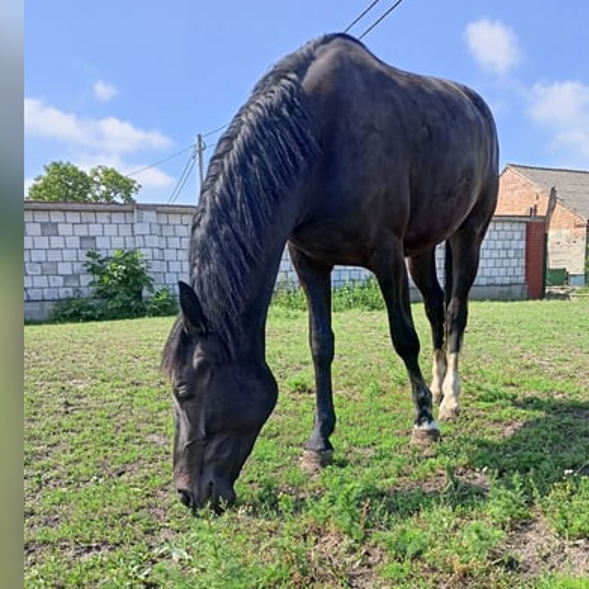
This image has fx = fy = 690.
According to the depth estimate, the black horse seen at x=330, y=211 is 8 ft from the camera.
